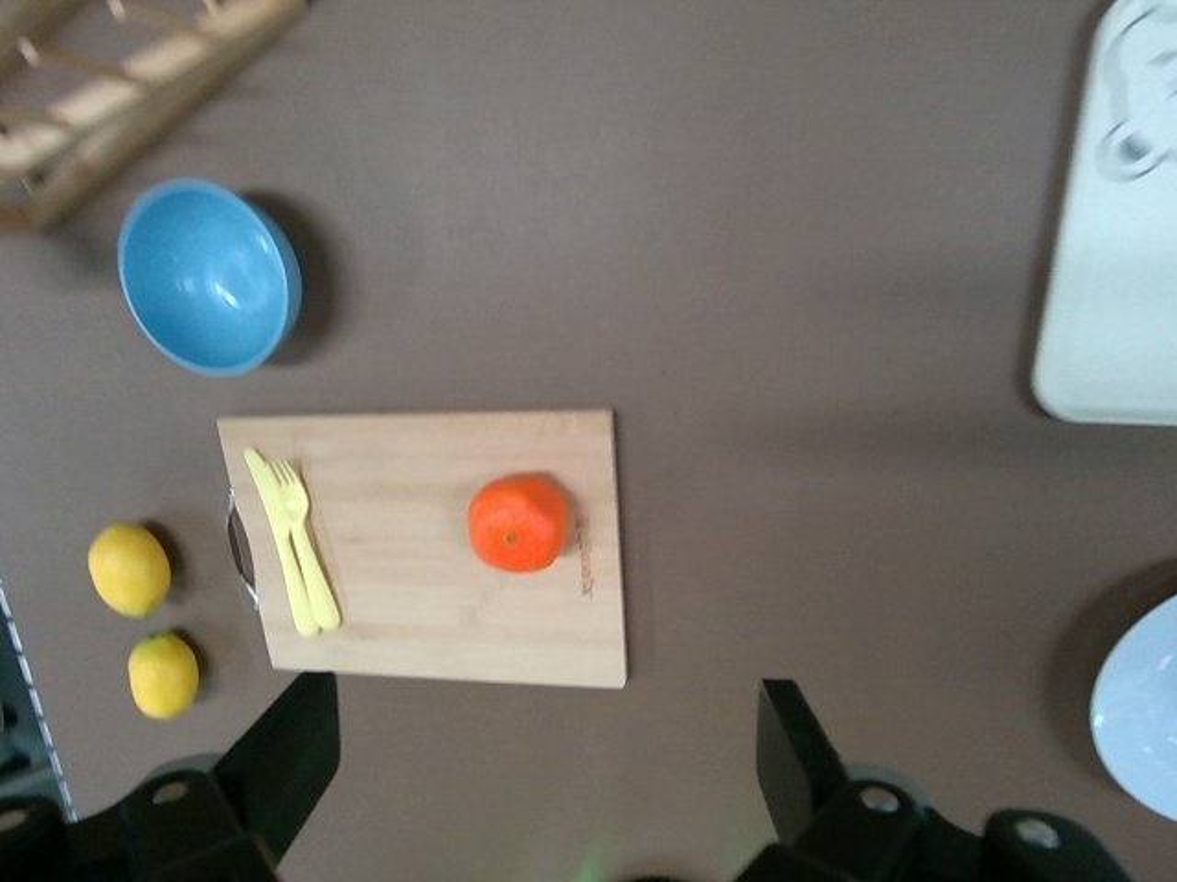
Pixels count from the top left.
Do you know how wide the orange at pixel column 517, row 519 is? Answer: 7.2 cm
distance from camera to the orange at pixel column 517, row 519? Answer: 50.6 cm
